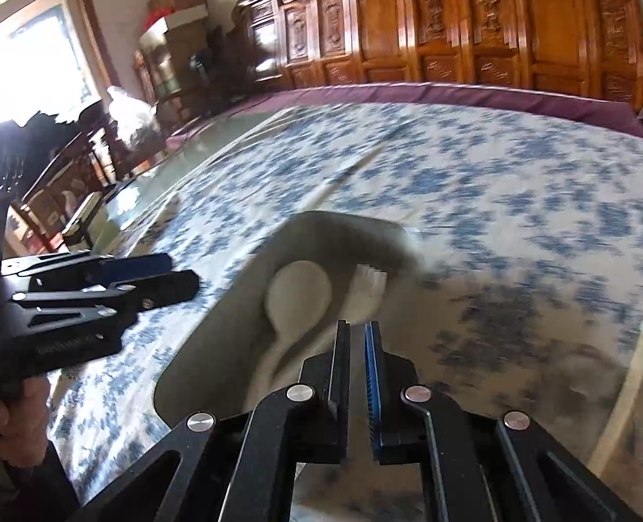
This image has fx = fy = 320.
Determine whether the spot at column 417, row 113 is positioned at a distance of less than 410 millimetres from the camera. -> Nope
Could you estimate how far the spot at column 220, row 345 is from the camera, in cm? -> 23.0
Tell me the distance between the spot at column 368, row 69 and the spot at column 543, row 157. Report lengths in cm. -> 108.7
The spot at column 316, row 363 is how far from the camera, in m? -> 0.097
